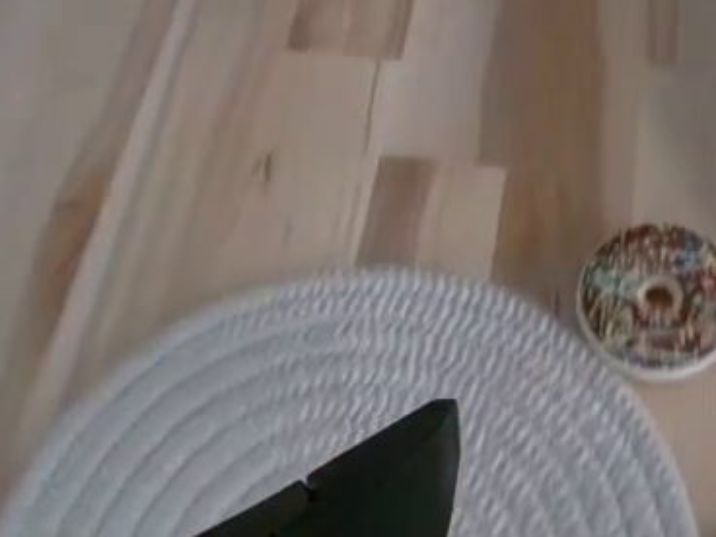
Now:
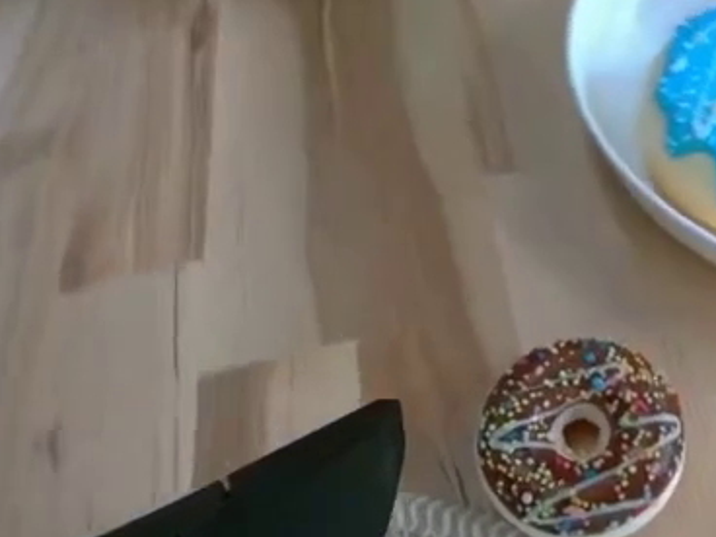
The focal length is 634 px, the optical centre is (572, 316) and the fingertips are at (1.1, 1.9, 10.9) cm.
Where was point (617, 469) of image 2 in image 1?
[680, 330]
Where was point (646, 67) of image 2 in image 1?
out of view
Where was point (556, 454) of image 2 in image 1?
[638, 307]
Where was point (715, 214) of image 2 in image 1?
out of view
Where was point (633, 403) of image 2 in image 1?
[707, 289]
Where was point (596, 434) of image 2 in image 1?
[670, 302]
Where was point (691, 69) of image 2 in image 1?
out of view
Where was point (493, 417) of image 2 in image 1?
[601, 263]
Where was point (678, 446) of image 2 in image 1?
out of view
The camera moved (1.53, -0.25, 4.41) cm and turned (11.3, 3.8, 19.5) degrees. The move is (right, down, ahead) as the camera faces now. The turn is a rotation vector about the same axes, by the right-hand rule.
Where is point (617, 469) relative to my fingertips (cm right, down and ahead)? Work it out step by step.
In image 1: (680, 330)
Lens distortion: small
Corrected for the turn = (680, 330) rotated by (-11.3, -3.8, -19.5) degrees = (659, 424)
Parallax in y = 424 − 469 = -45 px
Pixels from centre = 424 − 316 = 108 px
Depth = (focal length × move down − pixels from centre × move ahead) / parallax = (634 × (-0.25) − 108 × 4.41) / (-45) = (-158.5 − 476.28) / (-45) = -634.78 / (-45) = 14.1 cm
Right of the camera = (x − centre x) × depth / focal length = (617 − 572) × 14.1 / 634 = 1.0 cm
Down from the camera = (y − centre y) × depth / focal length = (469 − 316) × 14.1 / 634 = 3.4 cm
Offset = (right, down, depth) − fingertips = (1.0, 3.4, 14.1) − (1.1, 1.9, 10.9) = (-0.1, 1.5, 3.2) cm
Between the fingers? no
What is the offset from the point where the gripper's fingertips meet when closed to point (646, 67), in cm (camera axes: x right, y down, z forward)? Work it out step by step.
In image 1: out of view, so can't triangulate
Estimated depth ≈ 20.2 cm
Right of the camera = (x − centre x) × depth / focal length = (646 − 572) × 20.2 / 634 = 2.4 cm
Down from the camera = (y − centre y) × depth / focal length = (67 − 316) × 20.2 / 634 = -7.9 cm
Offset = (right, down, depth) − fingertips = (2.4, -7.9, 20.2) − (1.1, 1.9, 10.9) = (1.3, -9.8, 9.3) cm
Between the fingers? no
